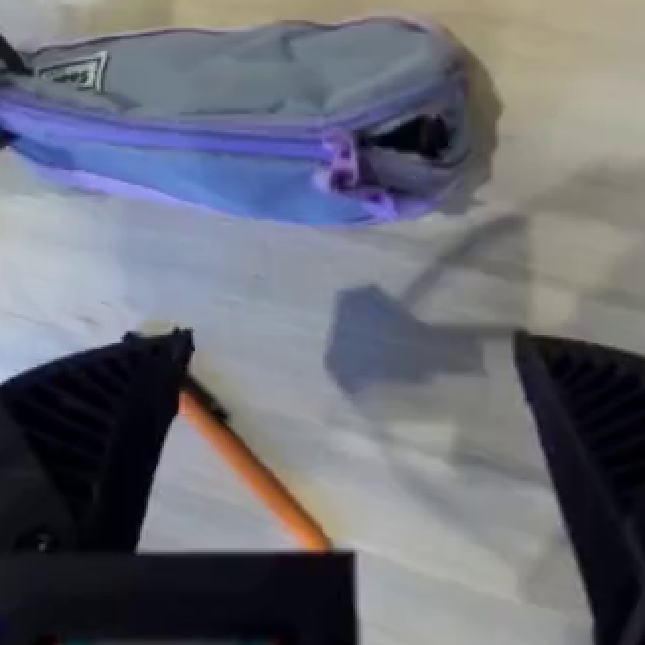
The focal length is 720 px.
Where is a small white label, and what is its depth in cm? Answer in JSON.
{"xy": [75, 71], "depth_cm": 30.1}
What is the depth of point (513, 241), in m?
0.318
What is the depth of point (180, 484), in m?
0.371
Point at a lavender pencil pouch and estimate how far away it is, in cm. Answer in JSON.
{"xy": [286, 121], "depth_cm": 25.1}
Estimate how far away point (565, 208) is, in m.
0.312
